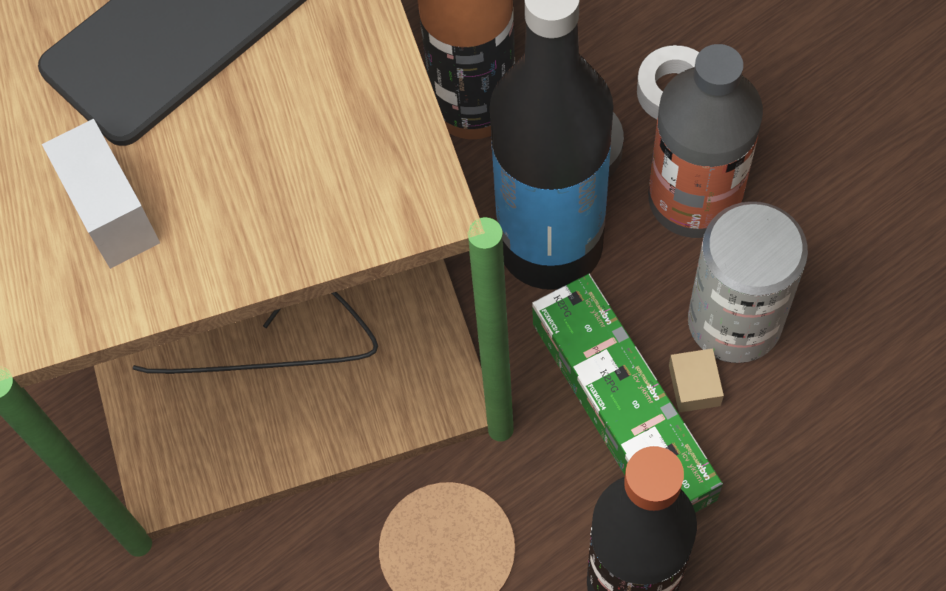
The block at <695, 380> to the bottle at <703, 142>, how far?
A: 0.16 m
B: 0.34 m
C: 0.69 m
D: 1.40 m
A: 0.16 m
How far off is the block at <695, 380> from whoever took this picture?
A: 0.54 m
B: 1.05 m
B: 1.05 m
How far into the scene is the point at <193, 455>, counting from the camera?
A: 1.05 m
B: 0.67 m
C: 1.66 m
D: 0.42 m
A: 1.05 m
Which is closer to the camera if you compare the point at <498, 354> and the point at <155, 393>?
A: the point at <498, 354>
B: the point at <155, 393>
A: the point at <498, 354>
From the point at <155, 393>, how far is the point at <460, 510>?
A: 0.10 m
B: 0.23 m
B: 0.23 m
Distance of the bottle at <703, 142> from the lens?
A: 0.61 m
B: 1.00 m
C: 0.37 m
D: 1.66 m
B: 1.00 m
